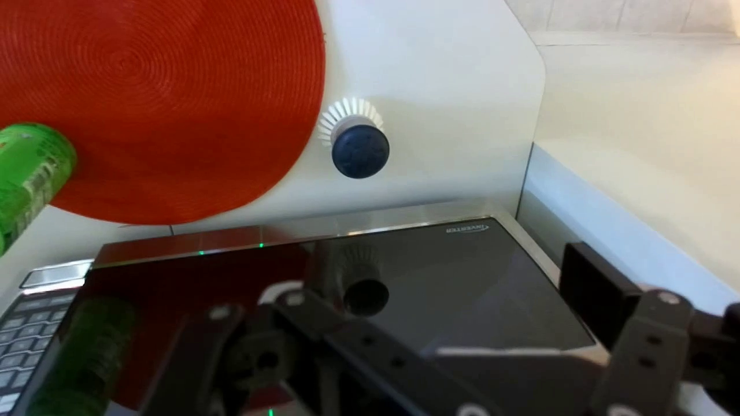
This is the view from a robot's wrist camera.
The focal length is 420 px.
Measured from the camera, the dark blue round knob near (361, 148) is 16.2 inches away.
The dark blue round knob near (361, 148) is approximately 2.2 inches in width.
